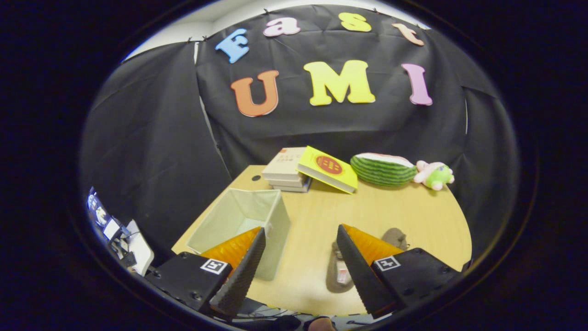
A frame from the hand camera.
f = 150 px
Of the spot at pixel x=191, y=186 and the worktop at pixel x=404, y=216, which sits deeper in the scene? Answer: the spot at pixel x=191, y=186
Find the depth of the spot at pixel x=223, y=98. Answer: 83.1 centimetres
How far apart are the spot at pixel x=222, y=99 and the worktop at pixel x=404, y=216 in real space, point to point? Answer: 125.6 centimetres
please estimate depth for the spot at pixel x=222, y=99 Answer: 83.2 centimetres
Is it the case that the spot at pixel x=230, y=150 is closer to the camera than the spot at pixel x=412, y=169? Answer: no
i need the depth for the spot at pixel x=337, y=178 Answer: 58.7 centimetres
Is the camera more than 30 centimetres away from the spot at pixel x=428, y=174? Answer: yes
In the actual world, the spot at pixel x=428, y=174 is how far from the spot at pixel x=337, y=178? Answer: 44.0 centimetres
